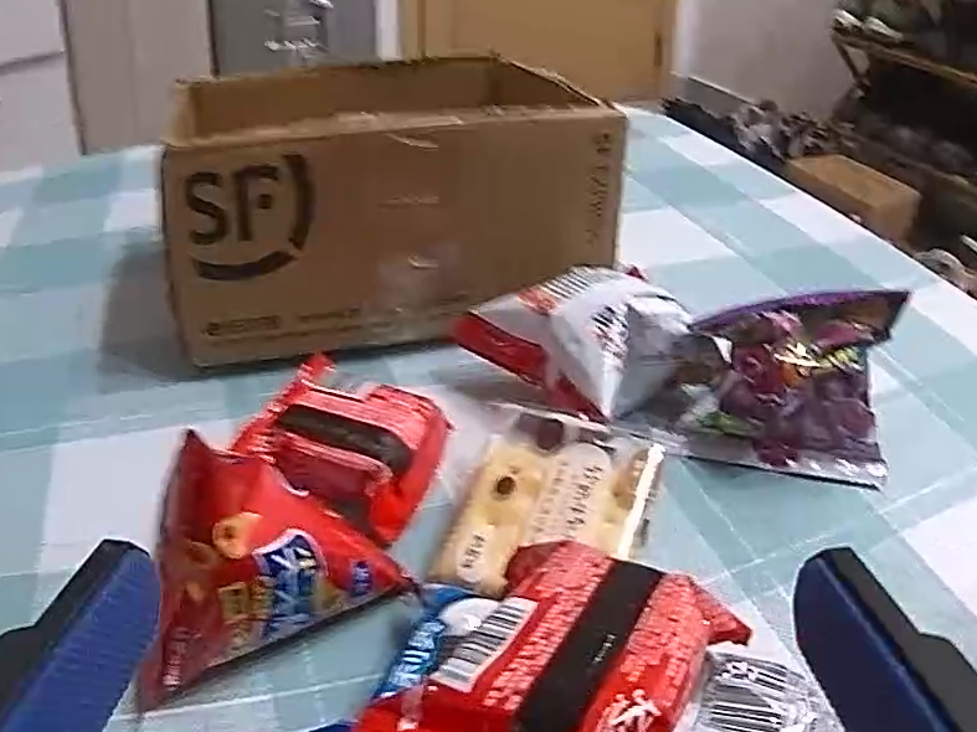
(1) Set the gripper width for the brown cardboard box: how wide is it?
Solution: approximately 9.1 inches
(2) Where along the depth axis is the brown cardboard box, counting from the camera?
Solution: approximately 14.3 inches
